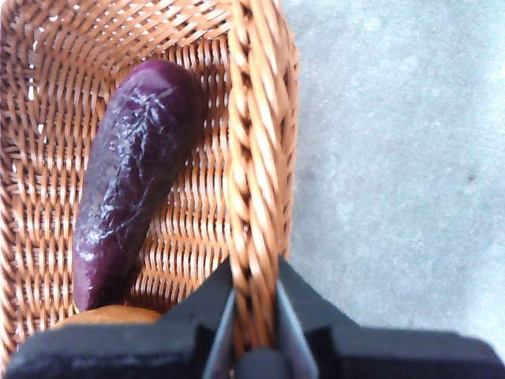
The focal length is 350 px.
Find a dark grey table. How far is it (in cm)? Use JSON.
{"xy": [394, 157], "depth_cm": 22.5}
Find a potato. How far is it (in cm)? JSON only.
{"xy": [111, 316], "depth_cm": 19.0}
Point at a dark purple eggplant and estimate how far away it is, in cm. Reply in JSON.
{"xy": [130, 173], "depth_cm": 18.3}
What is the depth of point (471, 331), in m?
0.192
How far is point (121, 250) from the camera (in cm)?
20.0
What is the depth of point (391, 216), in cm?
22.0
